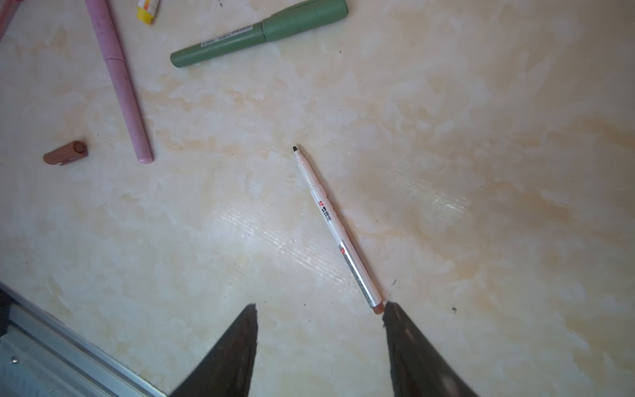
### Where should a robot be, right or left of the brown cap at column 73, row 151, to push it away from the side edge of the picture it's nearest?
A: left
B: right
A

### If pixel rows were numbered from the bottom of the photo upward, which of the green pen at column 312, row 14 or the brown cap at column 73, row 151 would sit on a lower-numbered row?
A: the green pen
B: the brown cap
B

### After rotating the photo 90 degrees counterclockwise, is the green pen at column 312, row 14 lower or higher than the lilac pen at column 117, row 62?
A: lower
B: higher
B

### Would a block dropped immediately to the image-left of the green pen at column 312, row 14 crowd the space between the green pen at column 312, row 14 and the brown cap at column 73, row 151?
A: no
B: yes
B

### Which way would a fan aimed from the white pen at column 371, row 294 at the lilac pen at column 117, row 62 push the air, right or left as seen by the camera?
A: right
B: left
B

